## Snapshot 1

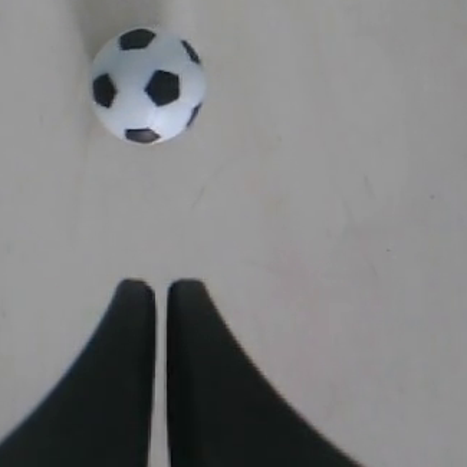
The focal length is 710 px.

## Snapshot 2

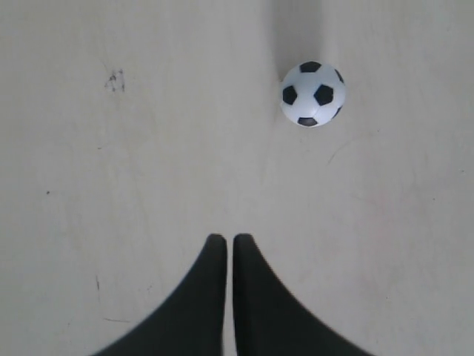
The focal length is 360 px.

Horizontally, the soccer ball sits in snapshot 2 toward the right.
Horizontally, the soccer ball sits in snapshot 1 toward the left.
